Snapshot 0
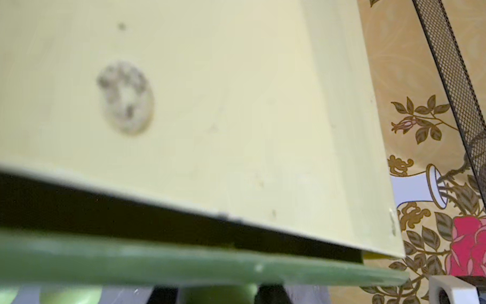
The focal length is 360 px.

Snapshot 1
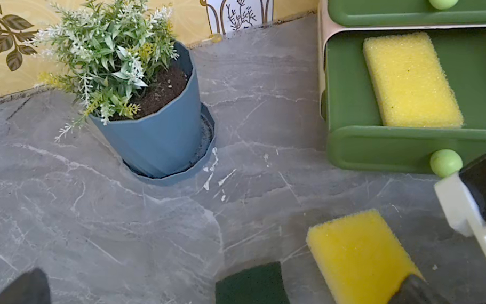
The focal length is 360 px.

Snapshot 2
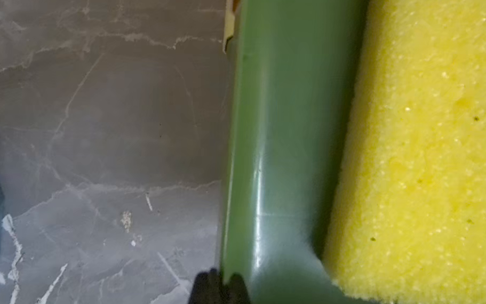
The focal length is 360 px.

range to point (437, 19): 4.8 in
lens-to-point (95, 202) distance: 8.4 in
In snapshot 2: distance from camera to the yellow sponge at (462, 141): 5.1 in
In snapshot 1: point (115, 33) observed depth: 12.8 in
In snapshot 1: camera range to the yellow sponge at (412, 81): 13.3 in
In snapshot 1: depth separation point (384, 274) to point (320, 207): 4.9 in
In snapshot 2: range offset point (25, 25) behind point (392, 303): 2.1 in
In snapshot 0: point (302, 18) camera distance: 4.2 in
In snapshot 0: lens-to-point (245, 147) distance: 2.7 in
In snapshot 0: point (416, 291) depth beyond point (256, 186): 23.2 in
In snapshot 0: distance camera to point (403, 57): 23.9 in
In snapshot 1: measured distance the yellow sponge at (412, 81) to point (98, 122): 12.2 in
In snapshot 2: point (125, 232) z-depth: 8.5 in
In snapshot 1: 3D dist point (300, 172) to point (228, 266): 5.3 in
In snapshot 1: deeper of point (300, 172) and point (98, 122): point (300, 172)
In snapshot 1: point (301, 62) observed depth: 22.4 in
